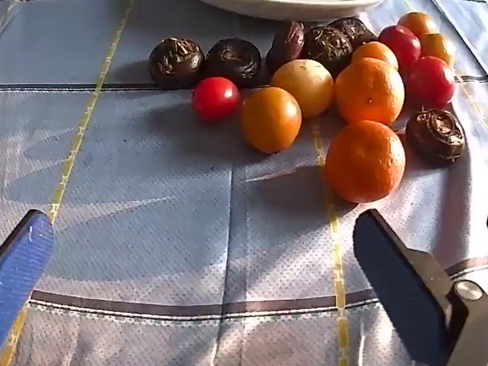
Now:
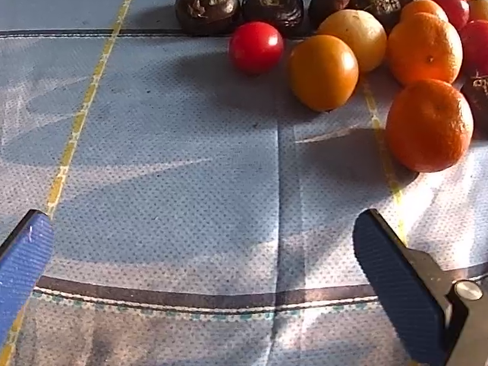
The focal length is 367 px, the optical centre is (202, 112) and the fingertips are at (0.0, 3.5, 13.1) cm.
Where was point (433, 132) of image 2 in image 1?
[362, 168]
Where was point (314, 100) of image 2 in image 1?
[262, 144]
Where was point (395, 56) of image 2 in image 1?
[340, 100]
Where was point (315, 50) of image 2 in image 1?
[262, 101]
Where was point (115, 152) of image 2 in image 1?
[96, 193]
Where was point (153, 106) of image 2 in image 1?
[129, 153]
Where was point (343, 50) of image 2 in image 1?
[286, 100]
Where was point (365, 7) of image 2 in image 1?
[316, 55]
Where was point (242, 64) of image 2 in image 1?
[203, 115]
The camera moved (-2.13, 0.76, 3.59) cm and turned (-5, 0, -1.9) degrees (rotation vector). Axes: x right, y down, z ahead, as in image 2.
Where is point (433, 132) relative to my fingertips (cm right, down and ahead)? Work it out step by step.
Match in image 1: (362, 168)
Lens distortion: too large to triangulate
Depth by eye ≈ 13.8 cm
Right of the camera ≈ 10.2 cm
Down from the camera ≈ 0.9 cm
Offset = (right, down, depth) - fingertips = (10.2, 0.9, 13.8) - (0.0, 3.5, 13.1) = (10.2, -2.6, 0.7) cm
Between the fingers? no
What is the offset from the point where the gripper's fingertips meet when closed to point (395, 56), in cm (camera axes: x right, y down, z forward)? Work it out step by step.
Match in image 1: (340, 100)
Lens distortion: too large to triangulate
Depth by eye ≈ 18.4 cm
Right of the camera ≈ 10.9 cm
Down from the camera ≈ -3.1 cm
Offset = (right, down, depth) - fingertips = (10.9, -3.1, 18.4) - (0.0, 3.5, 13.1) = (10.9, -6.6, 5.3) cm
Between the fingers? no
